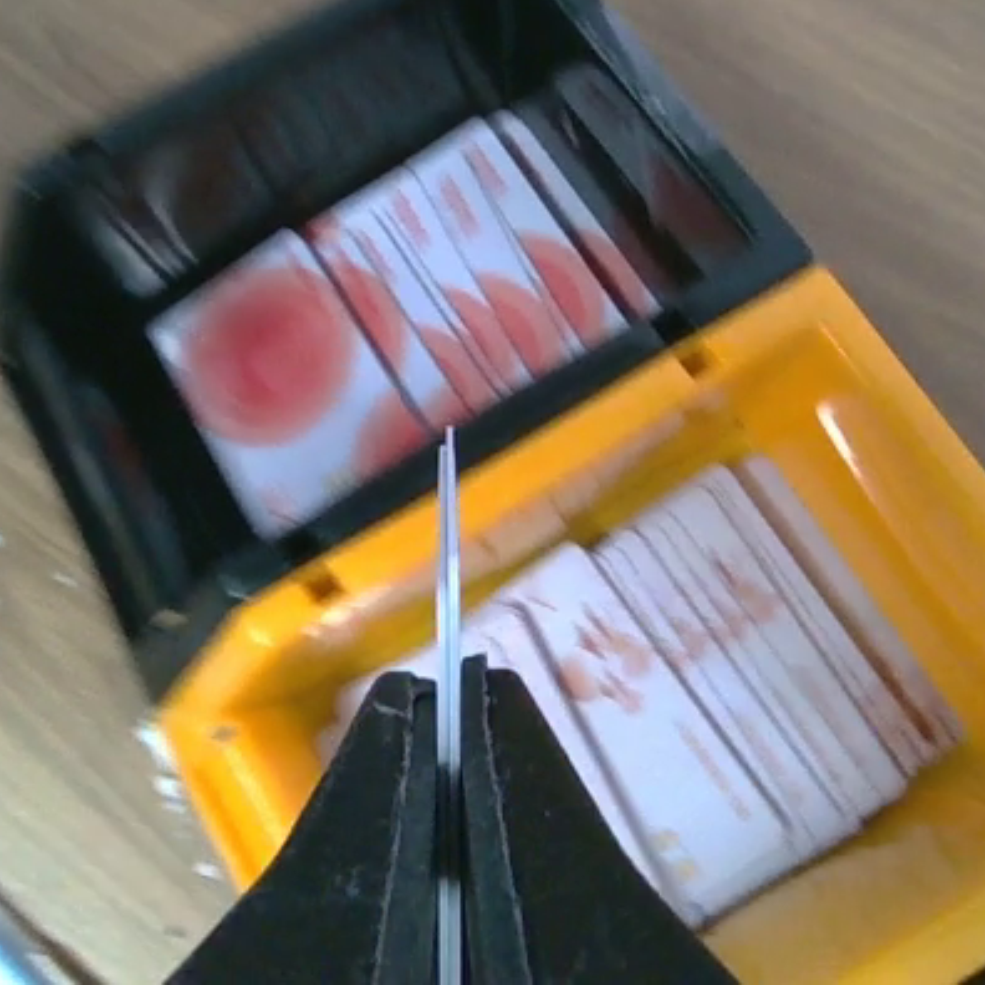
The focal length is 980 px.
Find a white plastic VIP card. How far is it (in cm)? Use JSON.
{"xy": [757, 473], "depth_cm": 25.7}
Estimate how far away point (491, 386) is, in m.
0.271
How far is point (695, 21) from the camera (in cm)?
31.8
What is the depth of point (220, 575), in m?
0.198
